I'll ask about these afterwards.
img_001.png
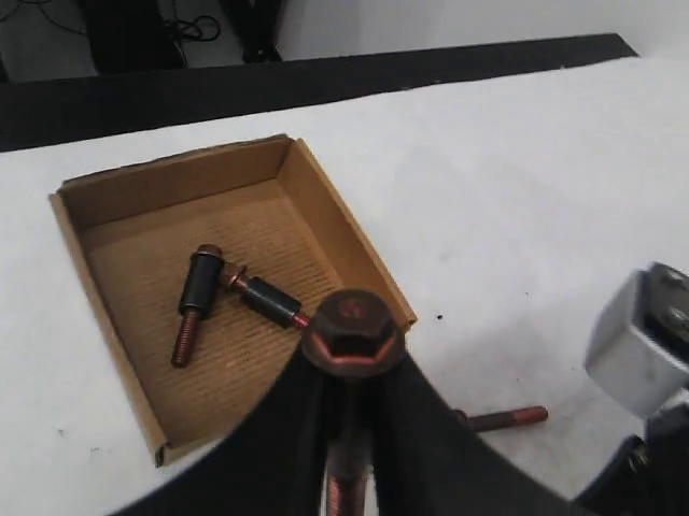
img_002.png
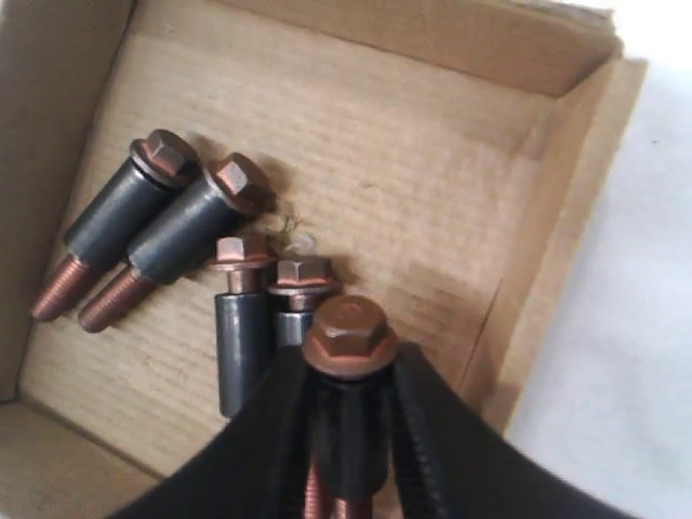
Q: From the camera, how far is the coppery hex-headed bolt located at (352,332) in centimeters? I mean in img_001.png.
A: 9.4 cm.
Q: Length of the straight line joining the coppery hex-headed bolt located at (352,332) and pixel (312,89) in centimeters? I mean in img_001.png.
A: 39.4 cm.
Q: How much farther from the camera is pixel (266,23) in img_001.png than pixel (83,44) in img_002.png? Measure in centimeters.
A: 128.0 cm.
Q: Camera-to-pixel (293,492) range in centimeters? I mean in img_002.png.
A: 8.8 cm.
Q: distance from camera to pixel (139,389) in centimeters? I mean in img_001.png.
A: 24.5 cm.
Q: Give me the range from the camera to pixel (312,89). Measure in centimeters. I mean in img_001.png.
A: 46.0 cm.
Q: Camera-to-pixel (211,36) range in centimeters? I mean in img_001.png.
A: 149.5 cm.
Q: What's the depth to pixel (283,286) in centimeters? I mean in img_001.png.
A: 34.3 cm.
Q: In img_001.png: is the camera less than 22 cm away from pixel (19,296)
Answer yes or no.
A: No.
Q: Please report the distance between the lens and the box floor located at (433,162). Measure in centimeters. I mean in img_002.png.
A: 15.2 cm.
